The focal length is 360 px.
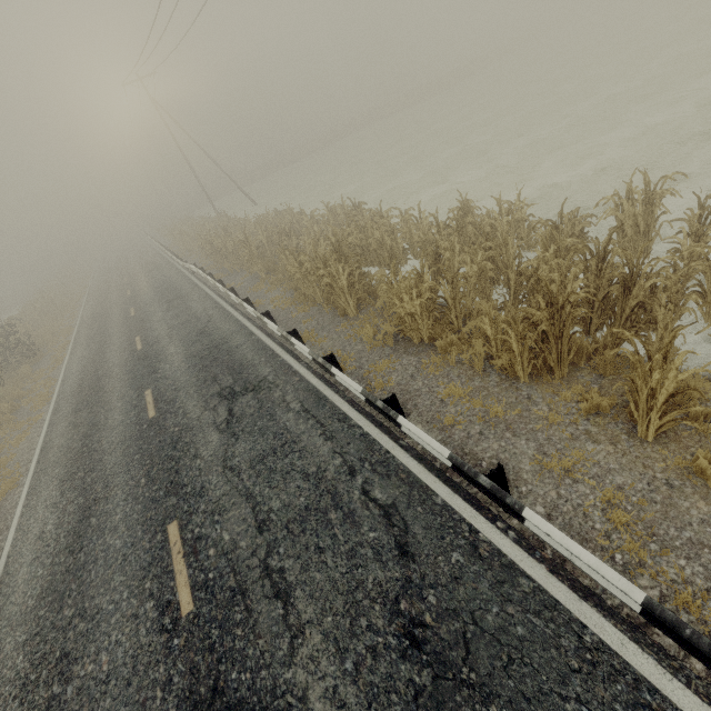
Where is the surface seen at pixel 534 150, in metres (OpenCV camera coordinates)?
(8.70, -9.94, 17.23)

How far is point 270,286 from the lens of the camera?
580 inches

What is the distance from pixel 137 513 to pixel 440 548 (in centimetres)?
577

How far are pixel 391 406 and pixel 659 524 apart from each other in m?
3.42

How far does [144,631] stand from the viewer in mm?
4875

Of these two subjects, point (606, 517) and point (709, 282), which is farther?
point (709, 282)

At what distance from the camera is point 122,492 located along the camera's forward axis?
7.43 meters

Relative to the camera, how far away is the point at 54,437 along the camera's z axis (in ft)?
36.1

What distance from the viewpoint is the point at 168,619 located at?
16.0ft

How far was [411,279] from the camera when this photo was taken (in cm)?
773

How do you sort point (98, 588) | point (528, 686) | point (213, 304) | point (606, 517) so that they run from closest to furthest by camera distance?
point (528, 686), point (606, 517), point (98, 588), point (213, 304)

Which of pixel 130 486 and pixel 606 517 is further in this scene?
pixel 130 486

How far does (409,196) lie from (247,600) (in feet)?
63.2

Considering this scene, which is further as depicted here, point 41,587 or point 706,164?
point 706,164

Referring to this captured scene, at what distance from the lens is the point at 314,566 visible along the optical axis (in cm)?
470

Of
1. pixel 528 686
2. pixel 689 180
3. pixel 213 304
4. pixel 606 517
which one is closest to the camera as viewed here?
pixel 528 686

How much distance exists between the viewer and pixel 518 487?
4.73 metres

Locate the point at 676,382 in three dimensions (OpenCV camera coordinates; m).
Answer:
(3.45, 0.29, 3.83)
